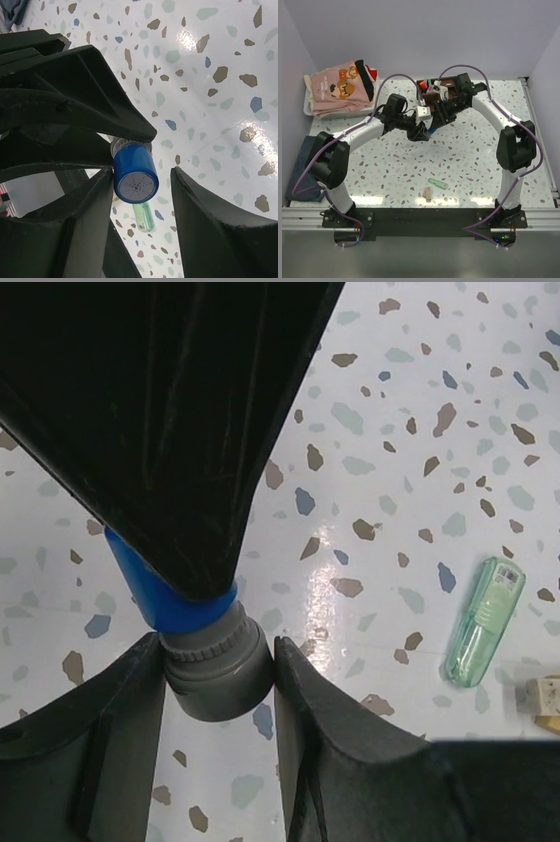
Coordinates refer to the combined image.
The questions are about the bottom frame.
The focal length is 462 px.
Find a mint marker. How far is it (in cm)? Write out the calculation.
Pixel: (485, 621)
Edges: (456, 685), (509, 560)
Size in pixels = sqrt((509 - 456)^2 + (685 - 560)^2) = 136 px
Physical size: about 8.5 cm
Depth = focal length * physical size / size in pixels = 462 * 8.5 / 136 = 28.9 cm
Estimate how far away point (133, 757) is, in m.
0.097
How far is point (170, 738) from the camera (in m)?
0.250
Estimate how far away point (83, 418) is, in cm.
7.1
